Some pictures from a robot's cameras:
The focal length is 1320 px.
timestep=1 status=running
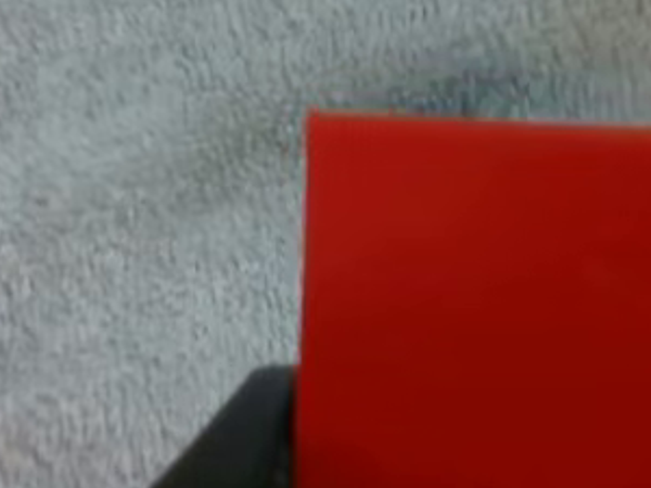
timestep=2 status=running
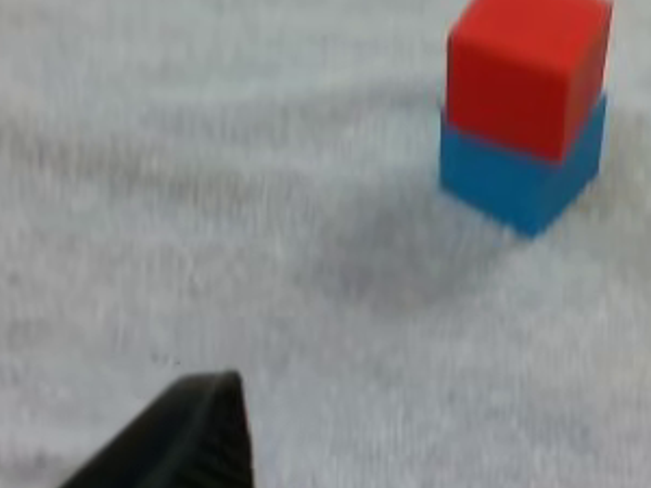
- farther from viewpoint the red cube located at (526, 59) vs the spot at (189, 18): The spot at (189, 18).
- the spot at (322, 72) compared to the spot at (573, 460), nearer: The spot at (573, 460).
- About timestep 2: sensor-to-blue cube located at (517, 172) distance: 16.6 in.
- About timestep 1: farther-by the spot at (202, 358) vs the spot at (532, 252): 5.9 in.
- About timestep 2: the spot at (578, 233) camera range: 17.3 in.
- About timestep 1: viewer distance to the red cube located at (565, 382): 4.2 in.
